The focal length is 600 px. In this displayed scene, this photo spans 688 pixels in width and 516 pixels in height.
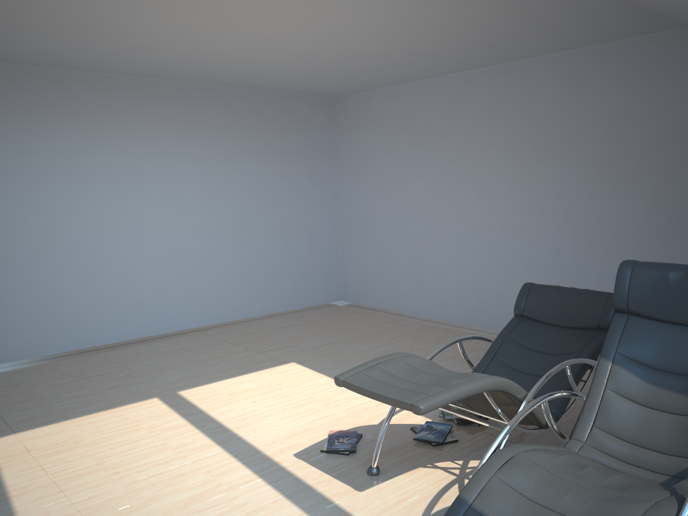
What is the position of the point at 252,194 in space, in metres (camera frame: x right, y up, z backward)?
(-1.16, 0.81, -7.58)

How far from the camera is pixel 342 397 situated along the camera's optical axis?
15.7ft

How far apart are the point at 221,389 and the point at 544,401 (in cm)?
304

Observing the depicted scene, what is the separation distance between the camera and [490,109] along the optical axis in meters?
6.47

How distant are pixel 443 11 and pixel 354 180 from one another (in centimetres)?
398

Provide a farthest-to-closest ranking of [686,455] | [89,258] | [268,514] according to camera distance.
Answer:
[89,258], [268,514], [686,455]

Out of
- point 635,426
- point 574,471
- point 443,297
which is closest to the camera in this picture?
point 574,471

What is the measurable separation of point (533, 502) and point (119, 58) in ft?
17.1

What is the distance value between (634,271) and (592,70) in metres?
3.16

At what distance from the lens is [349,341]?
653 centimetres

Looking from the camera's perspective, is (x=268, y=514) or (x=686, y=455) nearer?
(x=686, y=455)

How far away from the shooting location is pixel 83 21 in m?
4.39

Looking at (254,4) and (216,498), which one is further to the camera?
(254,4)

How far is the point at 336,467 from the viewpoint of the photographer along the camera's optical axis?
360 centimetres

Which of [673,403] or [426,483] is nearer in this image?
[673,403]

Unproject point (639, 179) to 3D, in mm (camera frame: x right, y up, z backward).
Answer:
(2659, 709, -5354)

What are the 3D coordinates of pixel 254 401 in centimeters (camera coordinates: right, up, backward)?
(-72, -114, -475)

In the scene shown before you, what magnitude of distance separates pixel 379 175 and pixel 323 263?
1.50m

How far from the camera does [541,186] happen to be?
20.0 ft

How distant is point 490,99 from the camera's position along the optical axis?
6453mm

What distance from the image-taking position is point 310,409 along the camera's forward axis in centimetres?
455

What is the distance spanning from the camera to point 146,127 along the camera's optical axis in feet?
21.7

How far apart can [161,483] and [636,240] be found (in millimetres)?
4464
